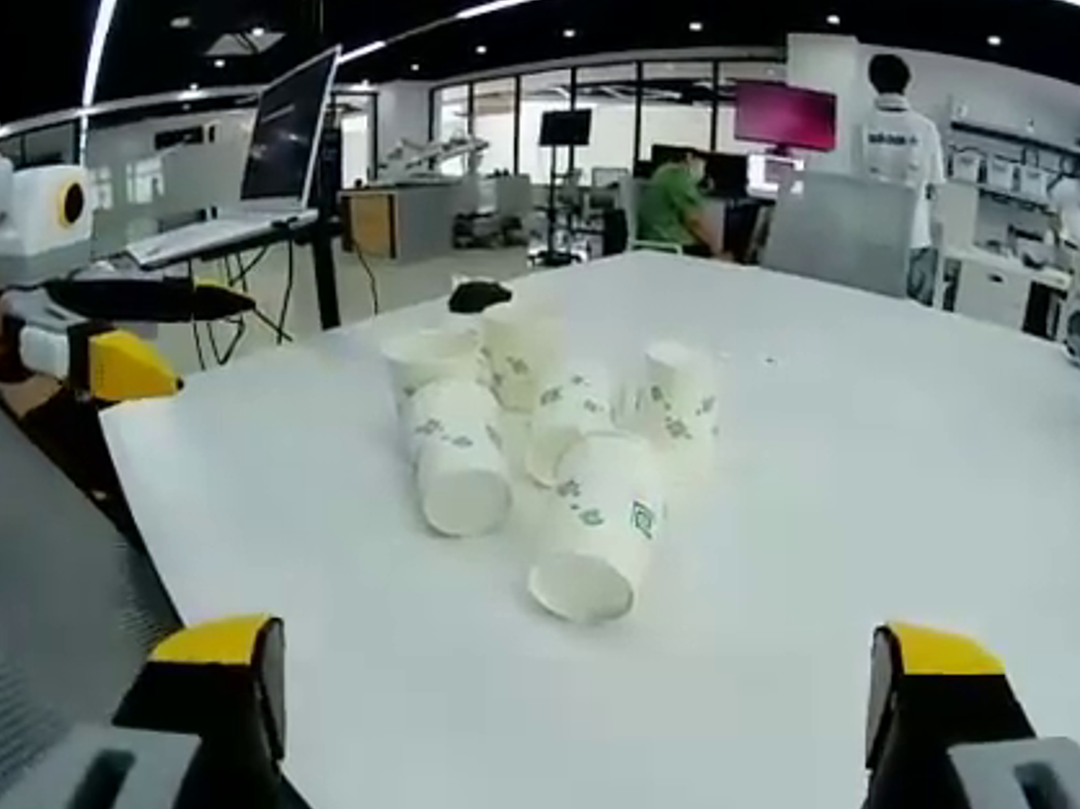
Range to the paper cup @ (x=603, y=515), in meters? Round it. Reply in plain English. Measured from the camera, the paper cup @ (x=603, y=515) is 0.25 m away.
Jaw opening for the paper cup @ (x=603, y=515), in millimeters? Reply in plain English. Edge to edge, the paper cup @ (x=603, y=515) spans 55 mm.
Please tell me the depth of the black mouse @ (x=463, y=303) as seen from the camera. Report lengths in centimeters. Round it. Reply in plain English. Relative to the camera, the black mouse @ (x=463, y=303) sits at a depth of 78 cm.
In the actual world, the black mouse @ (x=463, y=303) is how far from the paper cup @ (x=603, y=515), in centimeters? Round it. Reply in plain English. In the real scene, the black mouse @ (x=463, y=303) and the paper cup @ (x=603, y=515) are separated by 58 cm, point to point.
